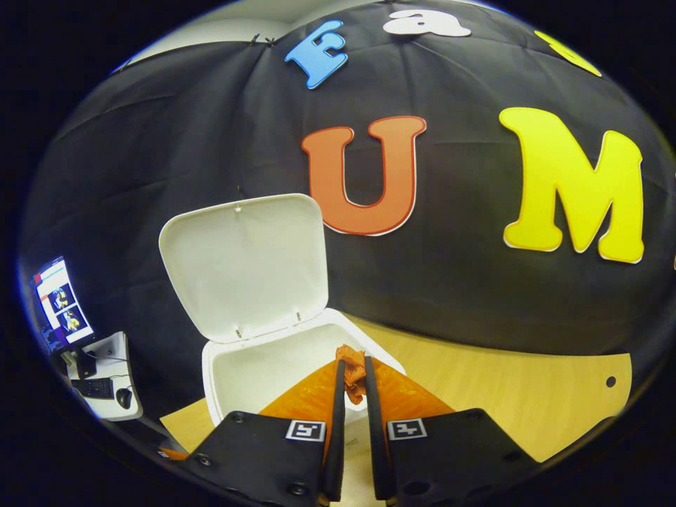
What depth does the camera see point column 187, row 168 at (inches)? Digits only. 20.0
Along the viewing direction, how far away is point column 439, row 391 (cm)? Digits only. 36.3
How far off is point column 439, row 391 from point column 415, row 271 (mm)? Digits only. 310
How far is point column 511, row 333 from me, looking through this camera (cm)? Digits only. 36.5
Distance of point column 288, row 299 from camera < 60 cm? Yes
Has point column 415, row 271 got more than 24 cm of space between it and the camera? Yes
